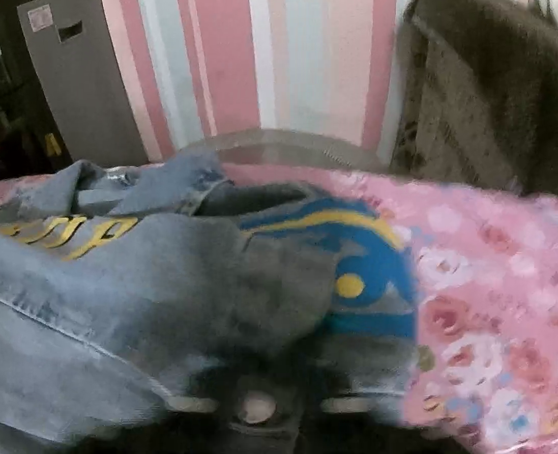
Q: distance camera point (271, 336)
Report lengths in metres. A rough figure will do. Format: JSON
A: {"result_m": 0.11}
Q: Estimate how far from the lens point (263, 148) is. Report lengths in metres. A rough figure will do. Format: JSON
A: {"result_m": 0.69}
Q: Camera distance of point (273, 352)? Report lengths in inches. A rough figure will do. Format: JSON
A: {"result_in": 4}
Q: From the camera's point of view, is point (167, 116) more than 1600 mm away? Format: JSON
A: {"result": false}
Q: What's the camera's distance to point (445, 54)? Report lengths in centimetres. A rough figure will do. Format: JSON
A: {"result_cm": 37}
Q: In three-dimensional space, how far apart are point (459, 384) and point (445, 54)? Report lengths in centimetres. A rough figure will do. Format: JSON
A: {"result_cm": 45}
